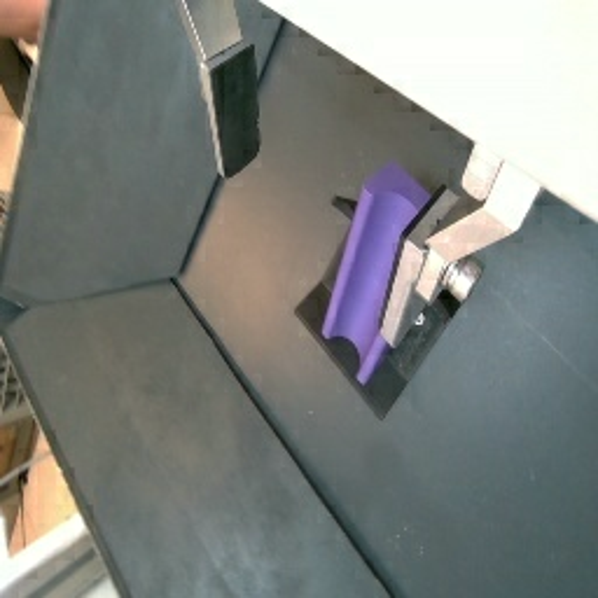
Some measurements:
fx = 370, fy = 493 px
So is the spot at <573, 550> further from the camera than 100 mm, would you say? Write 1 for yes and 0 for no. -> 1
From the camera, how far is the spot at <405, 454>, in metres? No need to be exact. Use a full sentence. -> The spot at <405, 454> has a depth from the camera of 0.37 m.
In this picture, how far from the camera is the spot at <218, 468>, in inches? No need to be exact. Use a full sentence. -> The camera sees the spot at <218, 468> at a depth of 17 in.
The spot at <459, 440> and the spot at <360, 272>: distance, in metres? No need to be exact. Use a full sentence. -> The real-world distance between the spot at <459, 440> and the spot at <360, 272> is approximately 0.16 m.
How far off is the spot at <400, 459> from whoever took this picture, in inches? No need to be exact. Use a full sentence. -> In camera coordinates, the spot at <400, 459> has a depth of 15 in.
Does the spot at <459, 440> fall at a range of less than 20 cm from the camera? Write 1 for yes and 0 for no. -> 0
